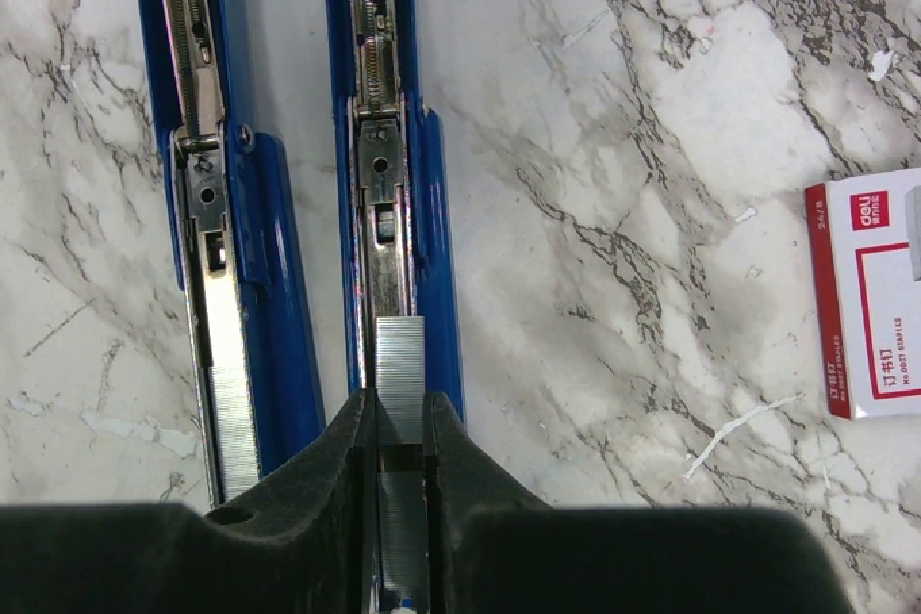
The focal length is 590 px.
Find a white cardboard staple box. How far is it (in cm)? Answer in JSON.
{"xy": [894, 223], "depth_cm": 16.1}
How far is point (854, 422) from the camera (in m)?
0.174
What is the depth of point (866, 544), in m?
0.175
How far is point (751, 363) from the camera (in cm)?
17.6
